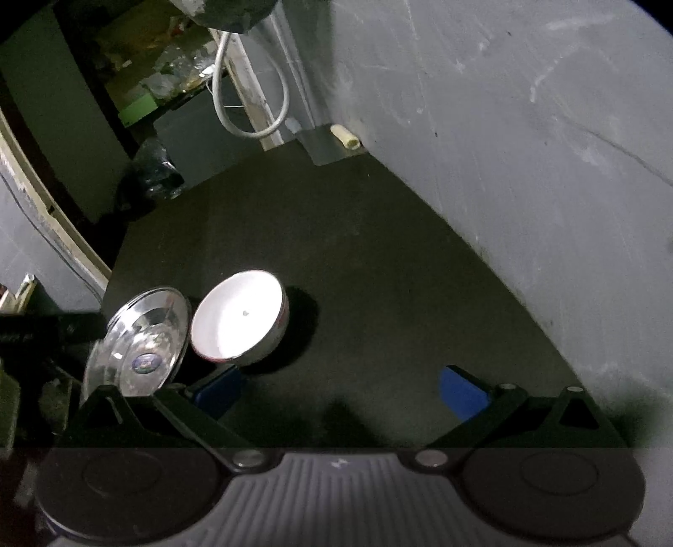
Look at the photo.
i need the depth for the white bowl at (238,320)
Options: 81.8cm | 46.7cm | 26.6cm
26.6cm
What distance separates point (407,194) from the camera?
Options: 17.8cm | 33.4cm | 62.6cm
33.4cm
camera to point (566,150) distance pls
Options: 5.4cm | 11.4cm
11.4cm
So which is further, point (491,346) or point (165,145)?
Options: point (165,145) | point (491,346)
point (165,145)
How far back from the lens is point (209,118)?
Options: 21.0cm | 34.8cm | 95.9cm | 57.8cm
95.9cm
Estimate depth: point (334,115).
Options: 99.3cm | 51.1cm
51.1cm
2.7cm: is point (443,443) farther than that from the camera?
Options: No | Yes
Yes
